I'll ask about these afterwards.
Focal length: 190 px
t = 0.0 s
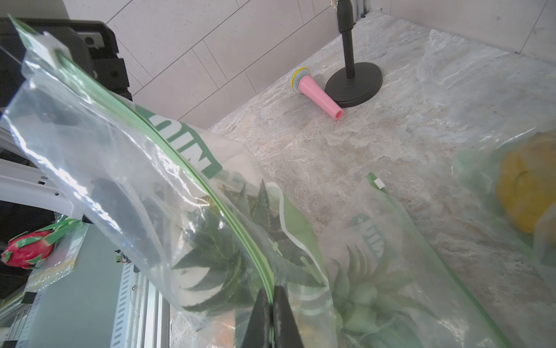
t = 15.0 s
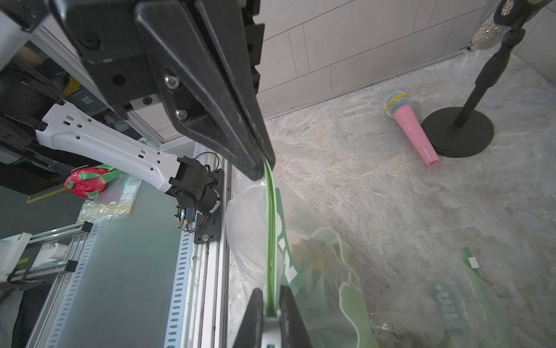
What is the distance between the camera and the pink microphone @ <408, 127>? About 417 mm.
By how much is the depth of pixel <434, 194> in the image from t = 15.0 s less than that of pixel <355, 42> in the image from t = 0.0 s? 135 mm.
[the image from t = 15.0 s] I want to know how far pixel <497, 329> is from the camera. About 270 mm.
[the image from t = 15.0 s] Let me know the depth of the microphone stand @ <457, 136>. About 390 mm.
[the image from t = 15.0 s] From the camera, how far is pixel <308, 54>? About 552 mm.
